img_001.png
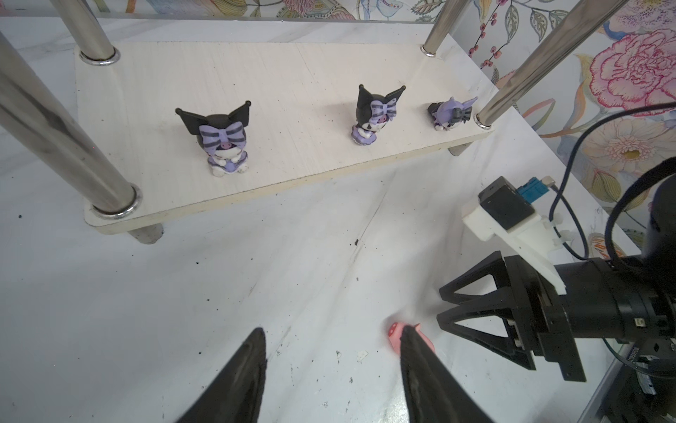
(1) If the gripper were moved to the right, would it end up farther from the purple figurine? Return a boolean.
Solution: False
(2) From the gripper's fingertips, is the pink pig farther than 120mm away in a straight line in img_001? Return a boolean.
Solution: True
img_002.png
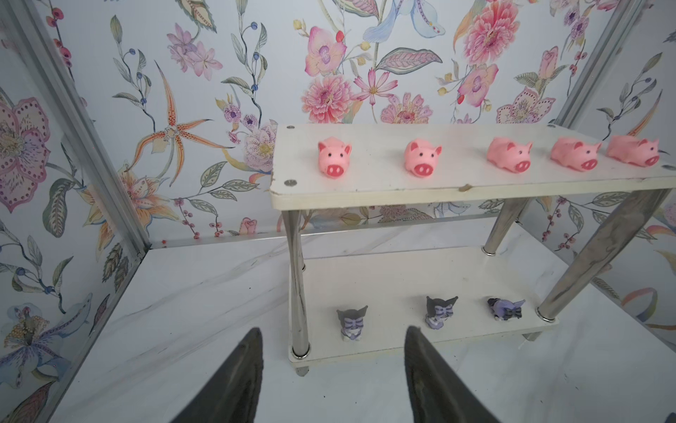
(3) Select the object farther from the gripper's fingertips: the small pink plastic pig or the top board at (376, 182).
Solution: small pink plastic pig
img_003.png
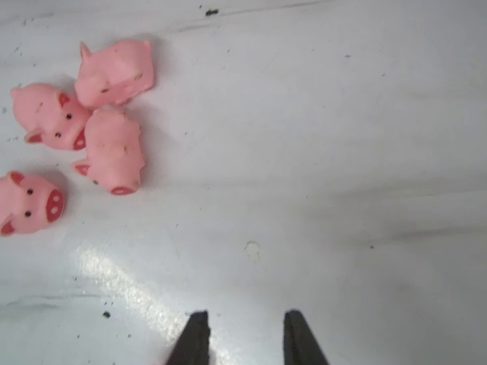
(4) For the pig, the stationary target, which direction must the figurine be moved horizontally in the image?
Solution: left
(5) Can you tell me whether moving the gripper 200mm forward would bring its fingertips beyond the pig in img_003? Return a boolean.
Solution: True
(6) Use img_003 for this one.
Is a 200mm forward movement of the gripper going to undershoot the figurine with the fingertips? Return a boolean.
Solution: False
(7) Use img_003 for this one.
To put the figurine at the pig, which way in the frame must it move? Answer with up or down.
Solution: down
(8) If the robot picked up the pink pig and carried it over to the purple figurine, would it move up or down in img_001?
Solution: up
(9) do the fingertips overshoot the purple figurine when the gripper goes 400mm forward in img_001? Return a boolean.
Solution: True
